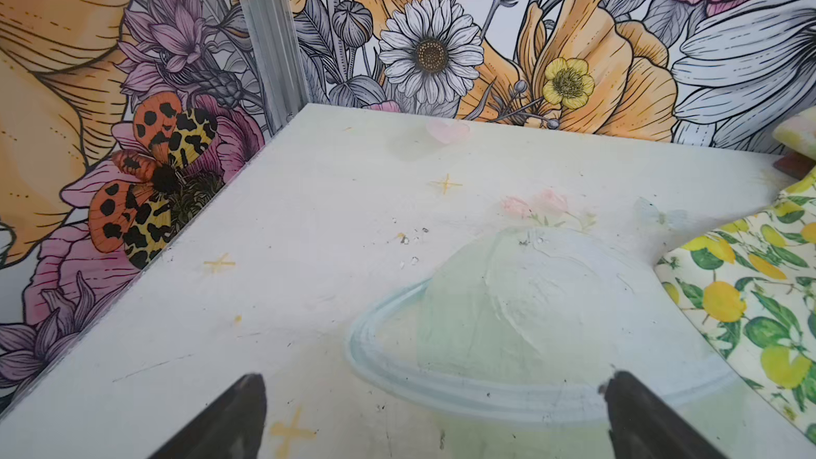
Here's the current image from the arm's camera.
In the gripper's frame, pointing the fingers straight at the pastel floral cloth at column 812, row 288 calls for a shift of 9.7 in right and 2.6 in down.
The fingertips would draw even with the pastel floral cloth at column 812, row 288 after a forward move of 4.5 in.
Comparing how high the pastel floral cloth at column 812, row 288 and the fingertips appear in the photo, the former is higher.
